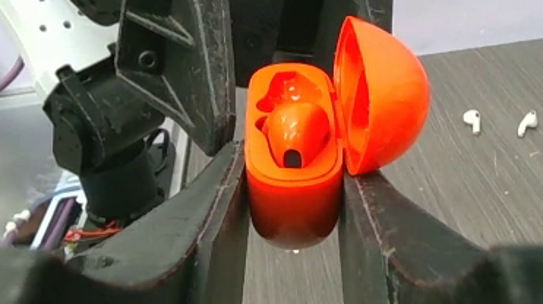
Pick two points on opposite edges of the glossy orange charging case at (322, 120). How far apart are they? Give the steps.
True size ≈ 4.6 cm
Opposite edges: (249, 199), (397, 40)
Size in pixels = √((397 − 249)² + (199 − 40)²) = 217 px
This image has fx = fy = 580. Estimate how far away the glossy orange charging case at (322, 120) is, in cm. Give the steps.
Depth = focal length × true size / size in pixels = 580 × 4.6 / 217 = 12.3 cm
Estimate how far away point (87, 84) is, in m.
0.433
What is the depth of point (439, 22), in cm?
79.2
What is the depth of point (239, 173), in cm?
12.0
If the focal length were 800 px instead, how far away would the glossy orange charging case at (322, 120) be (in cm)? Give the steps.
Depth = focal length × true size / size in pixels = 800 × 4.6 / 217 = 17.0 cm
